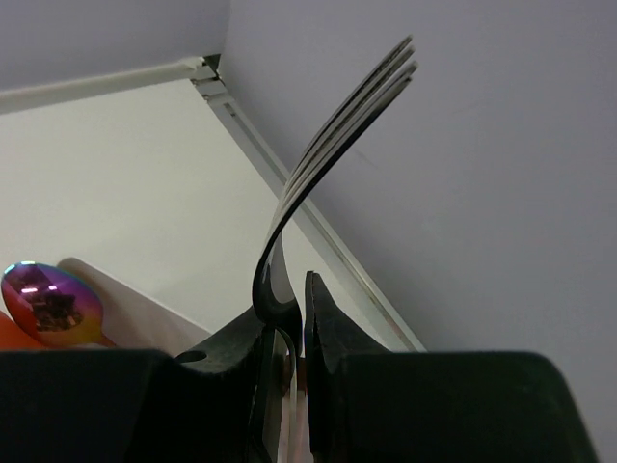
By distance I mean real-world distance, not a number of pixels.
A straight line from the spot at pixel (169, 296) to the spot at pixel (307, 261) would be 5.5 in long.
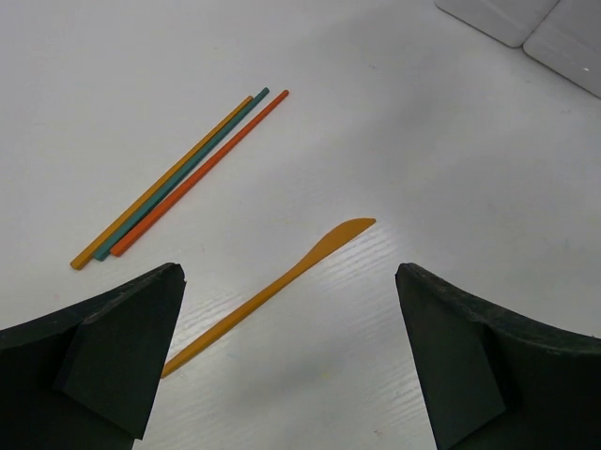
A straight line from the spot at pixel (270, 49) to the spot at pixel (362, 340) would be 10.0 in long.
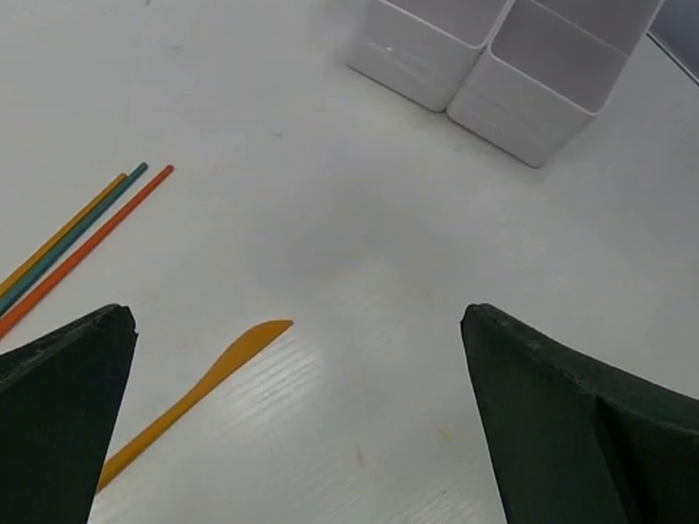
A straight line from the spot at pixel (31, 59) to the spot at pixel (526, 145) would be 14.4 in long.
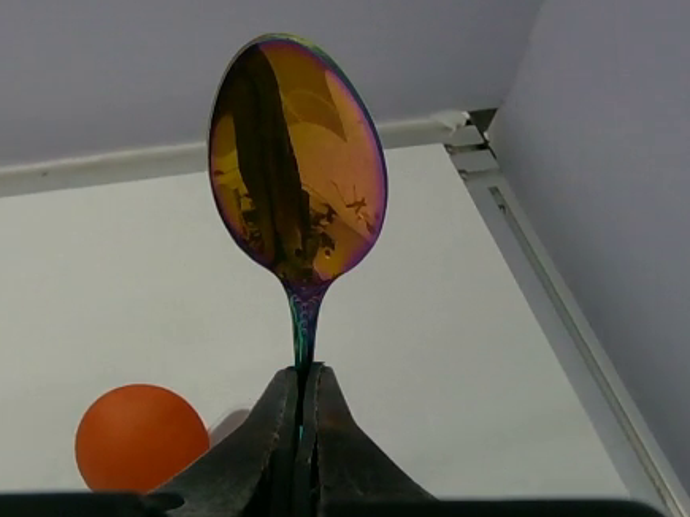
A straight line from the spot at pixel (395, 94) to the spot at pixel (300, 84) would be 16.1 in long.
